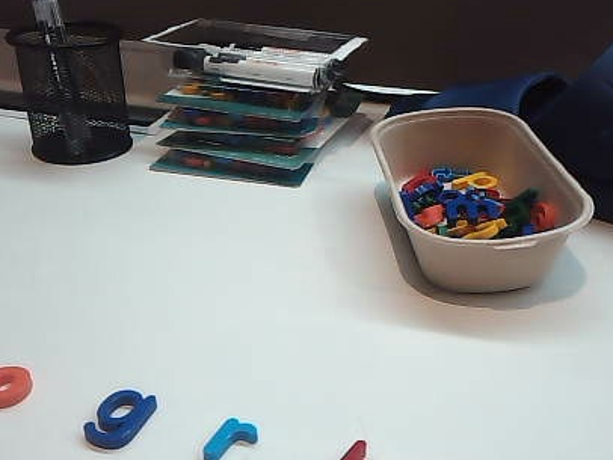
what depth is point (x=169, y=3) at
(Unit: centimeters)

about 73.4 centimeters

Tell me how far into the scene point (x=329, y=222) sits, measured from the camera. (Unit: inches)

about 19.6 inches

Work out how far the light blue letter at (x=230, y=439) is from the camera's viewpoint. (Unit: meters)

about 0.305 meters

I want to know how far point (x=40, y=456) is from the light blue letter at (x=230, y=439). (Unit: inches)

about 3.2 inches

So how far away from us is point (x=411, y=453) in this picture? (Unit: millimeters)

about 304 millimeters

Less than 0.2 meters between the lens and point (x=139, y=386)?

nope

